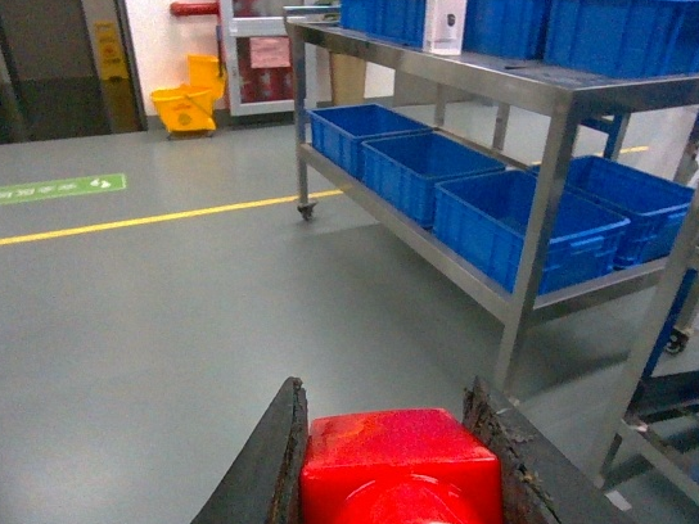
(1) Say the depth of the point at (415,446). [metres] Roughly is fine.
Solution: 0.08 metres.
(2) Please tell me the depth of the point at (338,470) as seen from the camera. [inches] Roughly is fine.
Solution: 3 inches.
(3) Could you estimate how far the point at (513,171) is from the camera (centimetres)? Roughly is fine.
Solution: 165 centimetres.
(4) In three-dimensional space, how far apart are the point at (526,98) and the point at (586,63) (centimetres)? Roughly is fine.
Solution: 32 centimetres.
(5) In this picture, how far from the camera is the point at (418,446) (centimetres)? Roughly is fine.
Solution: 8 centimetres.
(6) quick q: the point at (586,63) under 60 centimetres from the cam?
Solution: No.
